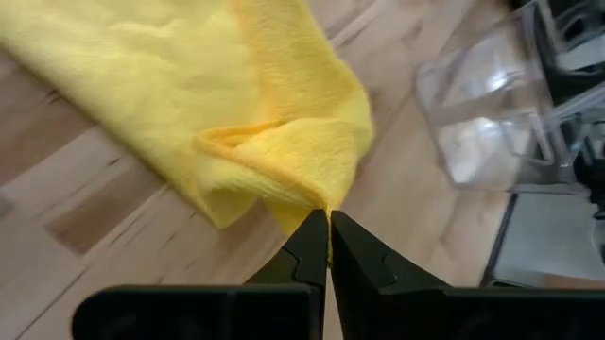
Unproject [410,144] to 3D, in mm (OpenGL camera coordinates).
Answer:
(106, 28, -304)

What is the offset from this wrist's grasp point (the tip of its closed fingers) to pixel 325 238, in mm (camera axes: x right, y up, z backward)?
(-5, 2, 29)

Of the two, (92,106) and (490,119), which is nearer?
(92,106)

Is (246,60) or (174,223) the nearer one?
(174,223)

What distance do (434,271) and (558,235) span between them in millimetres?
365

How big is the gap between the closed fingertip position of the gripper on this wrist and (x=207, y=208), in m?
0.10

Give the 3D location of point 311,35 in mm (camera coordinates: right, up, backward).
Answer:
(5, 89, -198)

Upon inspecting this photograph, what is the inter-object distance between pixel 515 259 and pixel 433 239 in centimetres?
18.7

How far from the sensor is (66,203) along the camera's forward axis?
0.14 meters

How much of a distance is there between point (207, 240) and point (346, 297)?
123 millimetres

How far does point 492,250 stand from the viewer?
38.0cm

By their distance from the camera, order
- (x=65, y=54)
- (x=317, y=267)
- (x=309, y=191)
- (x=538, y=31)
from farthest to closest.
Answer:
(x=538, y=31) → (x=65, y=54) → (x=309, y=191) → (x=317, y=267)

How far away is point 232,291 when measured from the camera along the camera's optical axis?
0.03 m

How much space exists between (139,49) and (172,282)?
0.13 m

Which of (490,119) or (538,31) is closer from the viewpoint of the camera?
(490,119)

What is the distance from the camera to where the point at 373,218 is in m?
0.26

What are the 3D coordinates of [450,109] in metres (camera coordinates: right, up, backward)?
(0.153, 0.067, -0.319)

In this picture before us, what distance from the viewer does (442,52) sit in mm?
359

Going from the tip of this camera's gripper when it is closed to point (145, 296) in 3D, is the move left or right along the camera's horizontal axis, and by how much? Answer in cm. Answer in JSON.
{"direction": "left", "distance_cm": 2.8}

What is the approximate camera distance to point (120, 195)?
0.516ft

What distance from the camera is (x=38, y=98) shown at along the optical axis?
0.466 ft

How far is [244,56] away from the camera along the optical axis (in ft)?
0.67

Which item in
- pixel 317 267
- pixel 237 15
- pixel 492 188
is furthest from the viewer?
pixel 492 188

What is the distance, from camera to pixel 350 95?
0.630 feet

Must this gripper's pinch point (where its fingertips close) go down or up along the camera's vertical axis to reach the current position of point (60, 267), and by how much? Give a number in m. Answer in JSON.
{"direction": "down", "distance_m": 0.025}

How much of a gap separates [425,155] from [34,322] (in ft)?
1.04
